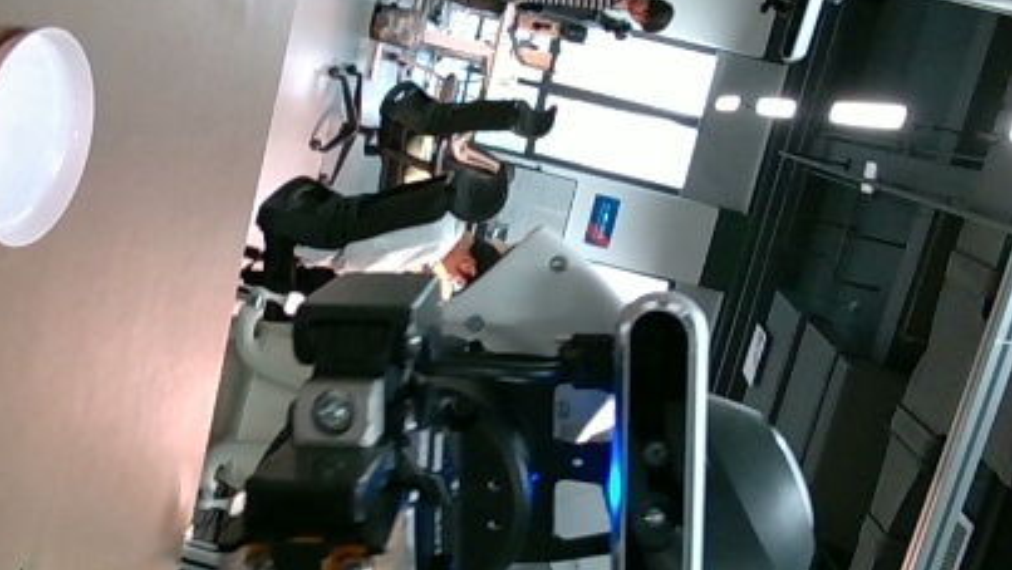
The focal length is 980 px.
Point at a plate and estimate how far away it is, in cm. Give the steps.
Location: (28, 114)
Endpoints: (7, 245), (43, 29)
Apparent span = √((43 - 7)² + (245 - 29)²) = 219 px
True span ≈ 18.6 cm
Depth = focal length × true span / apparent span = 980 × 18.6 / 219 = 83.2 cm
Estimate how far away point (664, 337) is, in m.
0.292
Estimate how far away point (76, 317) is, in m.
1.032
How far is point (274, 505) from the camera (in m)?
0.187
